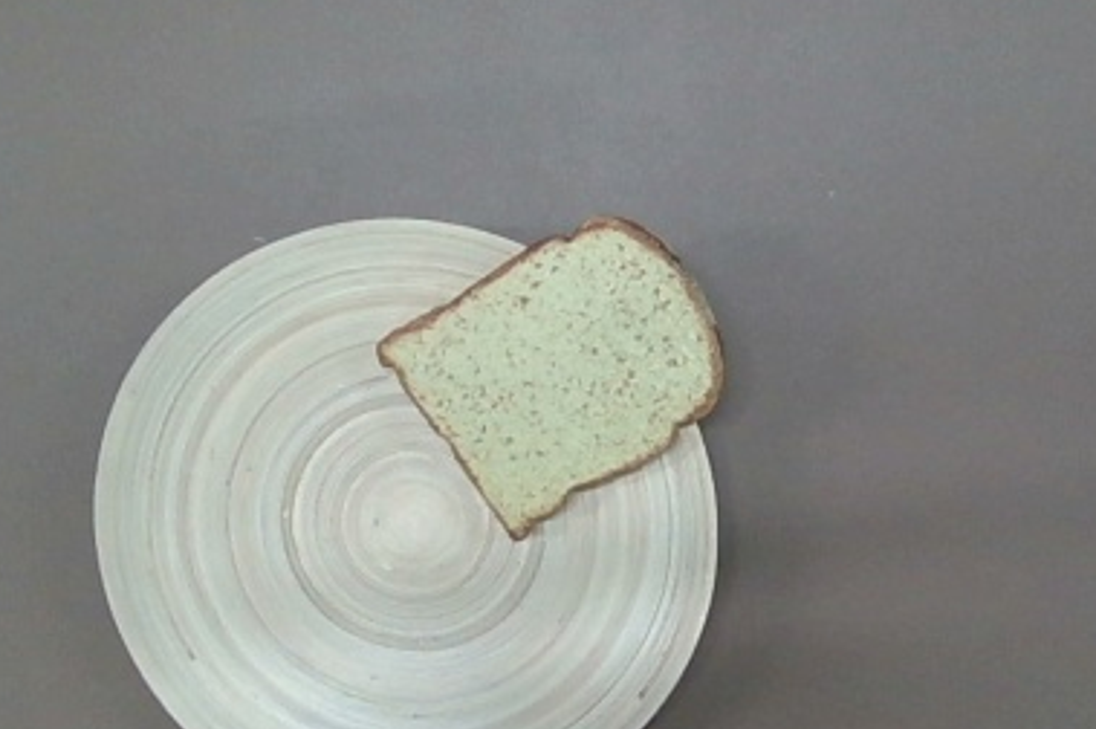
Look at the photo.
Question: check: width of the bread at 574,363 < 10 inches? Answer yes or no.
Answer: Yes

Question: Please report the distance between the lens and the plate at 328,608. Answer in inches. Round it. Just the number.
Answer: 23

